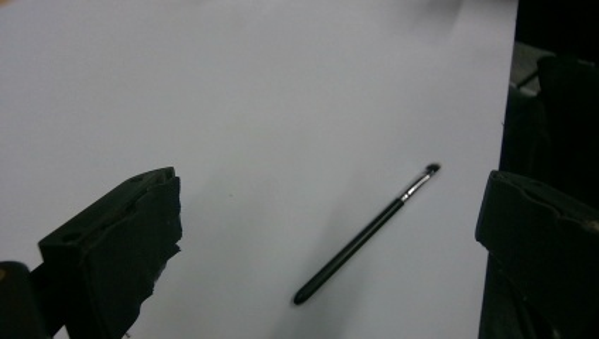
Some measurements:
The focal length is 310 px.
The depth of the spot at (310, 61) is 0.31 m.
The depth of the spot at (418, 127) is 0.27 m.
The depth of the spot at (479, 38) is 0.35 m.
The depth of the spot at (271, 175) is 0.23 m.
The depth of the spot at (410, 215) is 0.22 m.
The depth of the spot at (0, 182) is 0.21 m.
